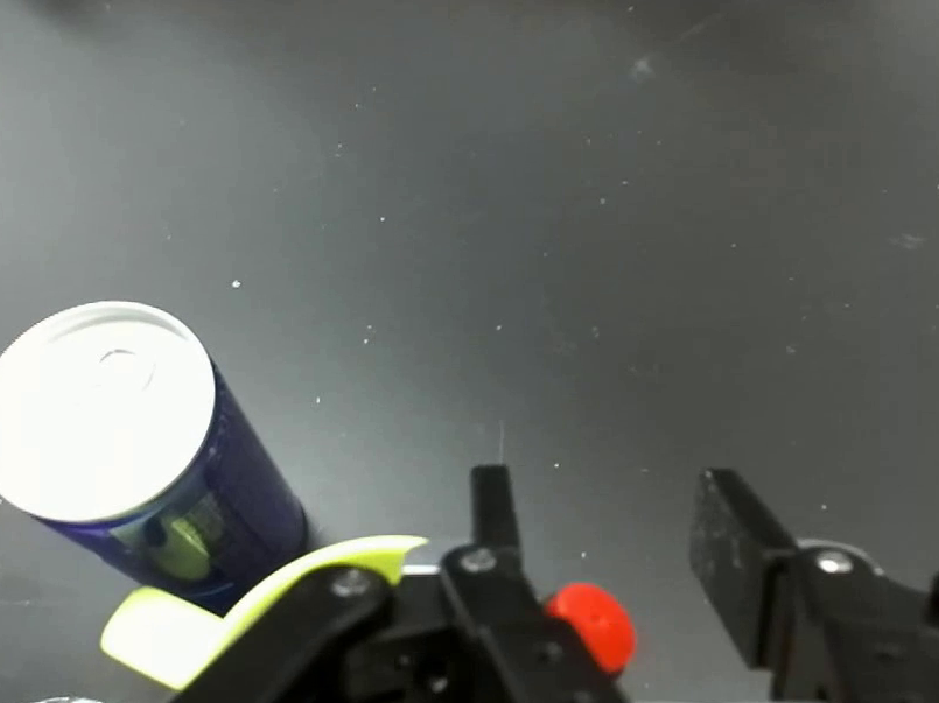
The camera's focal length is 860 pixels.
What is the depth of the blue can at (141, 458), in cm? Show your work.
Real size ~ 4.5 cm
Edges: (52, 527), (230, 391)
Size in the image = sqrt((230 - 52)**2 + (527 - 391)**2) = 224 px
Distance = focal length * real size / size in the image = 860 * 4.5 / 224 = 17.3 cm
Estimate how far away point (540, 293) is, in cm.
31.1
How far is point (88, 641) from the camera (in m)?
0.263
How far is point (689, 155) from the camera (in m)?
0.335
